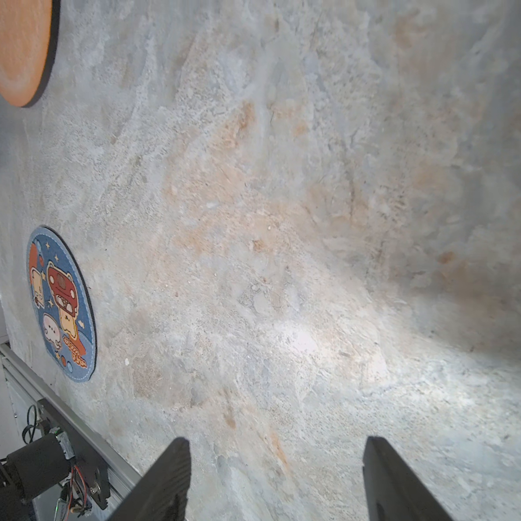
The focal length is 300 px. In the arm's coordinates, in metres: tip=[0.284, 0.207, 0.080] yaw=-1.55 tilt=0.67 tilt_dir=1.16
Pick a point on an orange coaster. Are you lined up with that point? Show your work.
Orange coaster: at (14, 26)
Going straight down, the gripper lands at: (358, 362)
Error right in the picture ~ -0.348 m
Error up in the picture ~ 0.229 m
Picture right, in the arm's axes = (cos(yaw), sin(yaw)) = (cos(-1.55), sin(-1.55)) = (0.021, -1.000)
Picture up, in the arm's axes = (-sin(yaw), cos(yaw)) = (1.000, 0.021)
Move = error right * picture right + error up * picture up = -0.348 * (0.021, -1.000) + 0.229 * (1.000, 0.021) = (0.222, 0.353) m
Goal = tip + move = (0.284, 0.207) + (0.222, 0.353) = (0.506, 0.560) m
Length of the move = sqrt(0.222**2 + 0.353**2) = 0.417 m
Lined up (within 0.02 m)? 0.417 >= 0.02, so no
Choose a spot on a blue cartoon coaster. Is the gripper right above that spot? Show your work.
Blue cartoon coaster: at (61, 300)
Going straight down, the gripper lands at: (358, 362)
Error right in the picture ~ -0.368 m
Error up in the picture ~ -0.031 m (as if seen from straight overhead; perspective puts the point's pixel above the landing spot)
Picture right, in the arm's axes = (cos(yaw), sin(yaw)) = (cos(-1.55), sin(-1.55)) = (0.021, -1.000)
Picture up, in the arm's axes = (-sin(yaw), cos(yaw)) = (1.000, 0.021)
Move = error right * picture right + error up * picture up = -0.368 * (0.021, -1.000) + (-0.031) * (1.000, 0.021) = (-0.039, 0.367) m
Goal = tip + move = (0.284, 0.207) + (-0.039, 0.367) = (0.245, 0.574) m
Length of the move = sqrt((-0.039)**2 + 0.367**2) = 0.369 m
Lined up (within 0.02 m)? 0.369 >= 0.02, so no
